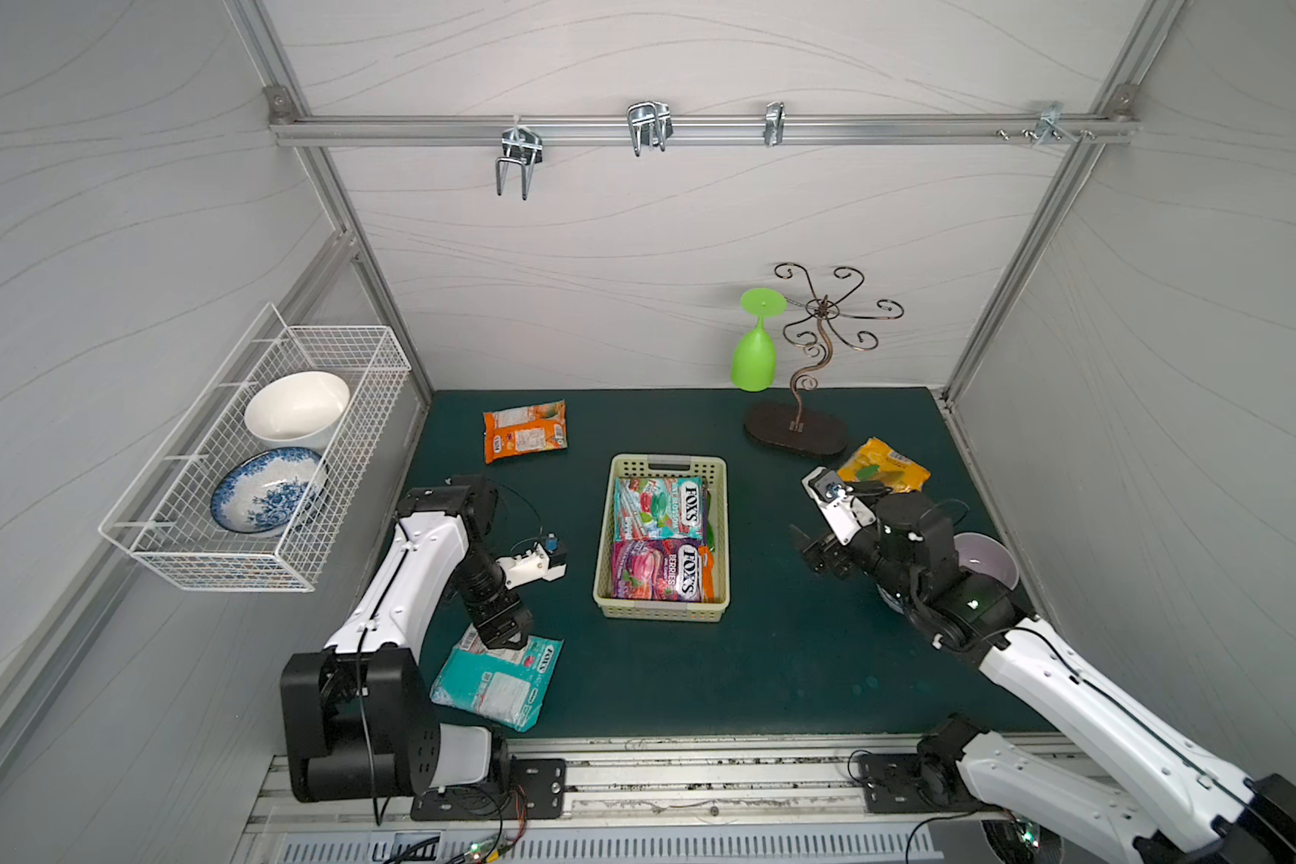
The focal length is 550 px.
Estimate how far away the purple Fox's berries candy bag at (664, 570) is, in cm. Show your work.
Edge pixels: (664, 538), (664, 602)
Physical span ≈ 10.8 cm
Apparent span = 602 - 538 = 64 px
Distance from the camera = focal length · physical span / apparent span = 550 · 10.8 / 64 = 92.8 cm
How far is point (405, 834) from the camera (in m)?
0.732
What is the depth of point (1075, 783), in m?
0.547
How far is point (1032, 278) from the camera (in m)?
1.031
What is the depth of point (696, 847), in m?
0.712
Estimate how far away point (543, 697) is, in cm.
81.4
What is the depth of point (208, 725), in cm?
66.4
